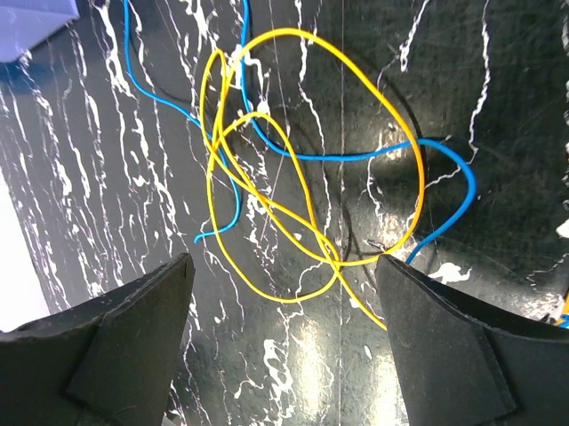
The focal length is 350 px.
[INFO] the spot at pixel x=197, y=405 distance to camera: 357 mm
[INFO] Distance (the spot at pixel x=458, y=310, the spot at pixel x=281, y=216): 130 mm
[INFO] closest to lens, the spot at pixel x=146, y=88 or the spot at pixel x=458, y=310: the spot at pixel x=458, y=310
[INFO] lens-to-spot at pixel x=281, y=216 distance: 205 mm
